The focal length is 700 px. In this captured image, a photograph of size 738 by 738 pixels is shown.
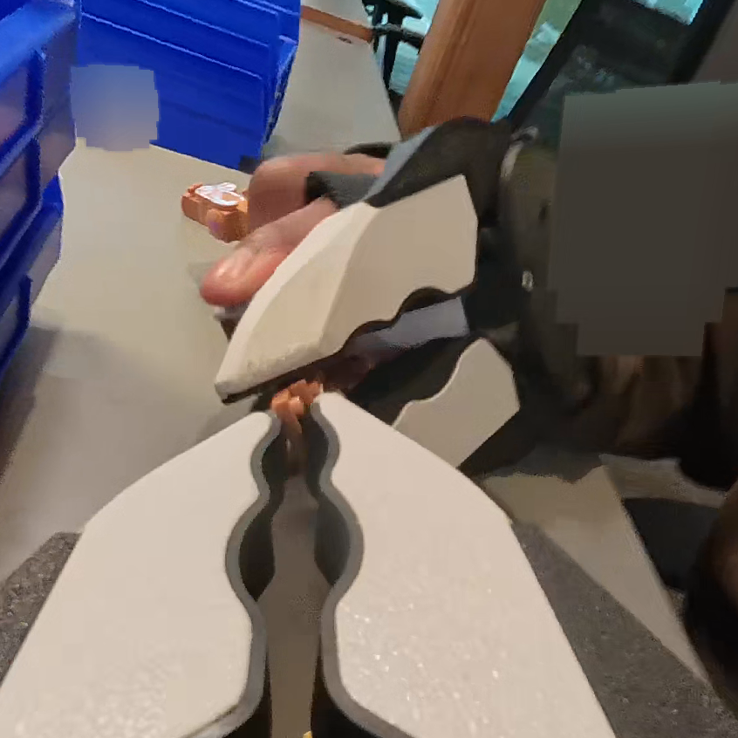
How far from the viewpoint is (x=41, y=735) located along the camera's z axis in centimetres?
6.1

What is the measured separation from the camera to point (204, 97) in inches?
27.94

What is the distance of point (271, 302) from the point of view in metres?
0.15

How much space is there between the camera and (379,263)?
0.539ft

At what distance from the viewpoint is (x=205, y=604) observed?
7.9 cm

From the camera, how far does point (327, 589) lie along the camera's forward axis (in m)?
0.25
